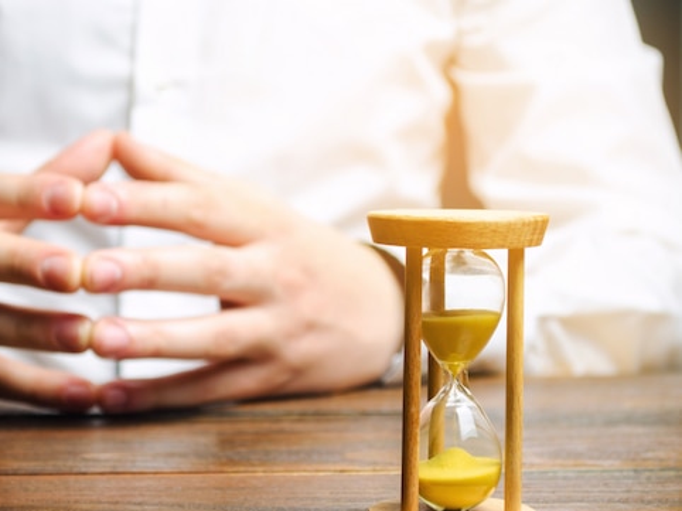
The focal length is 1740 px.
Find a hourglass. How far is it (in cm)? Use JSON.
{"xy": [453, 411], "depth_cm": 66.7}
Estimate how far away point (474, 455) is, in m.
0.66
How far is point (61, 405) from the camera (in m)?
0.94
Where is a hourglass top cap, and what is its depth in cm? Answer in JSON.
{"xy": [457, 228], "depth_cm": 62.6}
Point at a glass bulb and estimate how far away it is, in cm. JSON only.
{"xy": [453, 405], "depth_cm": 66.8}
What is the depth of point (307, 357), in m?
1.00
